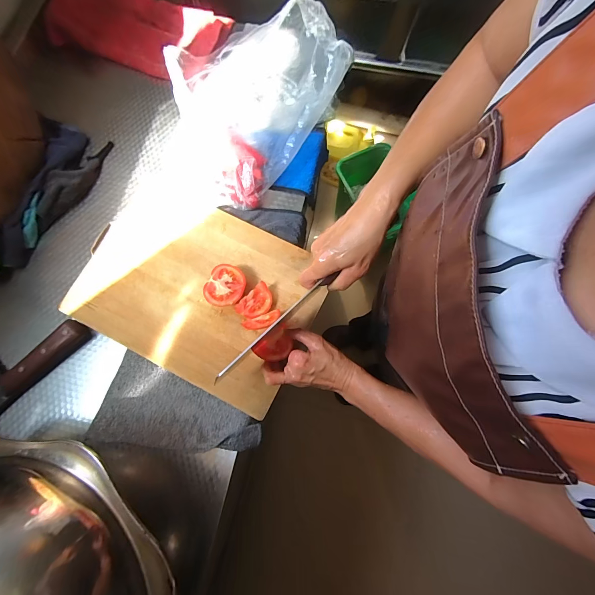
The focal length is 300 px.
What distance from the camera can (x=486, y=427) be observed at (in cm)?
20.2

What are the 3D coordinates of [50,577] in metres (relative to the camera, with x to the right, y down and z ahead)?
(-0.253, 0.286, 0.283)

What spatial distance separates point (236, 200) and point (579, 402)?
0.49 m

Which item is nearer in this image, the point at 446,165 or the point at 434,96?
the point at 446,165

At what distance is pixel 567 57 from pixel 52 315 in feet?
2.05

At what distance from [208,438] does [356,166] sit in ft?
3.26

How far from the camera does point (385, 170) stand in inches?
12.80

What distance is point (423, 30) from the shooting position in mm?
851

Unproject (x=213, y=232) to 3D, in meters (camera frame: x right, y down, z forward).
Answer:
(-0.138, -0.103, 0.495)

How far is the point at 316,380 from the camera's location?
38.5 cm

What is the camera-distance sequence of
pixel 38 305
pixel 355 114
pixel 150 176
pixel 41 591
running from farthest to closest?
pixel 355 114, pixel 150 176, pixel 38 305, pixel 41 591

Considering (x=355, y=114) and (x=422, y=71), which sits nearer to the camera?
(x=422, y=71)

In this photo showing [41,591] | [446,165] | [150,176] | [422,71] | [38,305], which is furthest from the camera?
[422,71]

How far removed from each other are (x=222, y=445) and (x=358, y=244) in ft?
1.09

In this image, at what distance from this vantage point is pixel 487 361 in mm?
176

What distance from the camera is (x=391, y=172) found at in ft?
1.05

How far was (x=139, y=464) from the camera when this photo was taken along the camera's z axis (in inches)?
19.58

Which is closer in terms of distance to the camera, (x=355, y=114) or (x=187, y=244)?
(x=187, y=244)

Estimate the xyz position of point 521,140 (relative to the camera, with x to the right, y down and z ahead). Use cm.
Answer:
(13.1, -9.2, 19.0)

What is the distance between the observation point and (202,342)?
17.76 inches

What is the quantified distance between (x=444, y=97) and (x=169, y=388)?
0.50m

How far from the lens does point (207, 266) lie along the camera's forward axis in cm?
48.4

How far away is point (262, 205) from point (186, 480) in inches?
20.10
